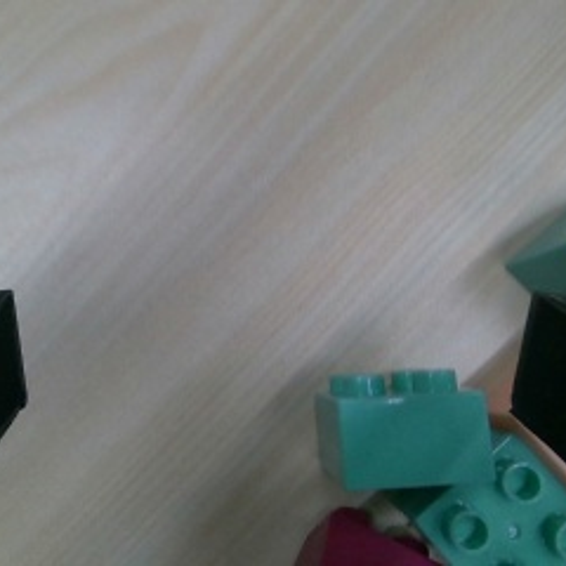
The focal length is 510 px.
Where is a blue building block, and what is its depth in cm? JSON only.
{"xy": [406, 439], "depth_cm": 10.7}
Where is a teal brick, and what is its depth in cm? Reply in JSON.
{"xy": [512, 520], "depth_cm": 11.5}
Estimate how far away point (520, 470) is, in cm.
11.6
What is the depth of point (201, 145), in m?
0.153
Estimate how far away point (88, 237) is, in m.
0.149
